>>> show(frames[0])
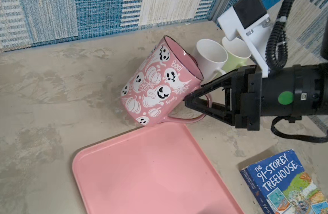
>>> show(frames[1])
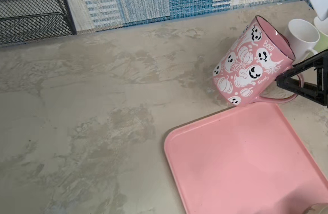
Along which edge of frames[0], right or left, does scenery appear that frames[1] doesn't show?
Right.
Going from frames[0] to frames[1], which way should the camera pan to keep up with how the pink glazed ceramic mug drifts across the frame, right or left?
Right.
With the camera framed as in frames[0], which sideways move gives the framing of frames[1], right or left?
Left.
